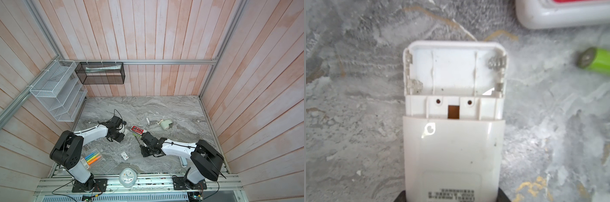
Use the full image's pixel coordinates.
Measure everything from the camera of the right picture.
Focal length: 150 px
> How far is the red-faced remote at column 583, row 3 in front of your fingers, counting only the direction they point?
~1.0 centimetres.
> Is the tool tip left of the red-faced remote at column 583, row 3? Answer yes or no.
Yes.
